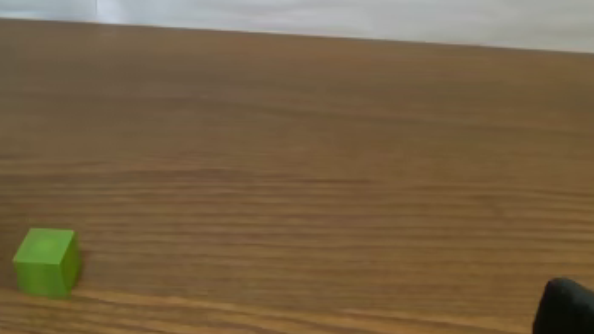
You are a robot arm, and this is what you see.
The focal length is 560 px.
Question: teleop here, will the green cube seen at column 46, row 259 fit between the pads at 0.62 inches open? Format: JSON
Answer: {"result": false}

